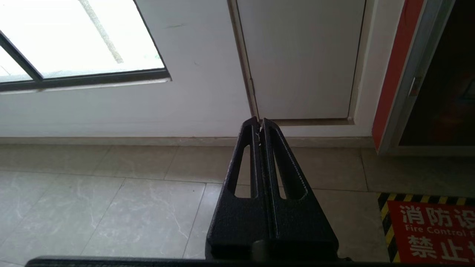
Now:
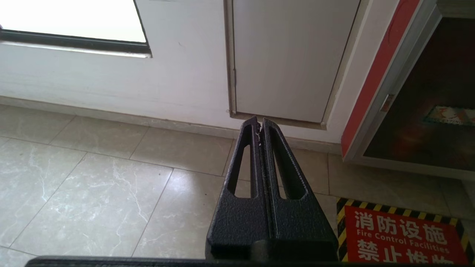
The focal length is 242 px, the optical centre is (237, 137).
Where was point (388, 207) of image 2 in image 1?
[437, 197]
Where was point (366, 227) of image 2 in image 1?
[415, 221]
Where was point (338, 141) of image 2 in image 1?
[369, 133]
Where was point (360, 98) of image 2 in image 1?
[385, 85]
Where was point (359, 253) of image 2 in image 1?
[412, 251]
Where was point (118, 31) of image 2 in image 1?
[138, 62]
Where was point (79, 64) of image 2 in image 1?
[108, 98]
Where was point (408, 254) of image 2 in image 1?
[470, 247]
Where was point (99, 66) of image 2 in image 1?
[126, 97]
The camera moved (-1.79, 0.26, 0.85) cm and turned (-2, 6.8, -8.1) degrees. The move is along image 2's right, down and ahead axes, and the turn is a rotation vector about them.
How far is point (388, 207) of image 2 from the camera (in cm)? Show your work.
Same point in image 1: (437, 197)
Lens distortion: small
Without the rotation = (437, 197) rotated by (2, -6.8, 8.1) degrees = (383, 207)
Disparity in x = 383 - 388 = -5 px, too small to triangulate
Depth ≈ 122.3 cm
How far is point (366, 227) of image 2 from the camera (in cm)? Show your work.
Same point in image 1: (415, 221)
Lens distortion: small
Without the rotation = (415, 221) rotated by (2, -6.8, 8.1) degrees = (361, 226)
Disparity in x = 361 - 366 = -5 px, too small to triangulate
Depth ≈ 116.4 cm
